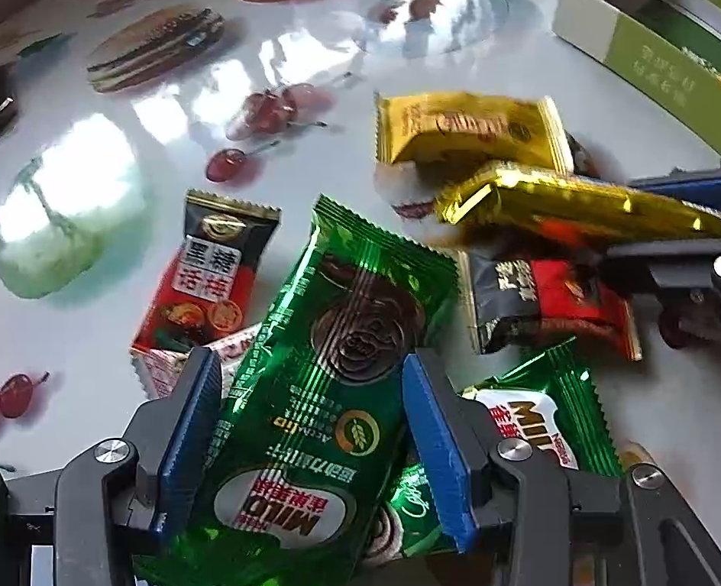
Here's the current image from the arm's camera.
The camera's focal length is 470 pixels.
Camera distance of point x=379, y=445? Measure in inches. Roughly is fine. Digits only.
4

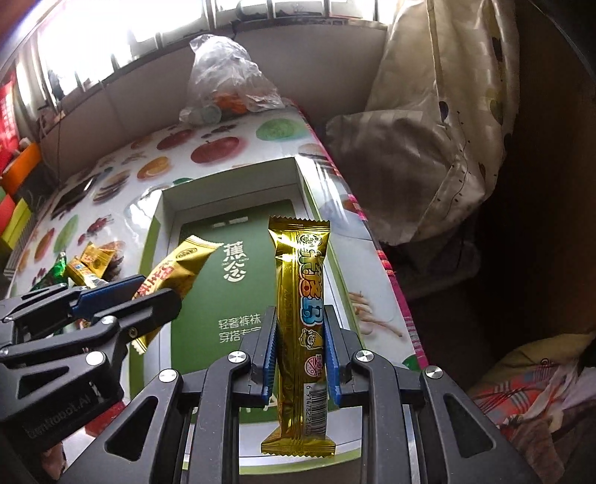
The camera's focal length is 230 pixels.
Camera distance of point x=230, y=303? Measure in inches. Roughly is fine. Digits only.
7

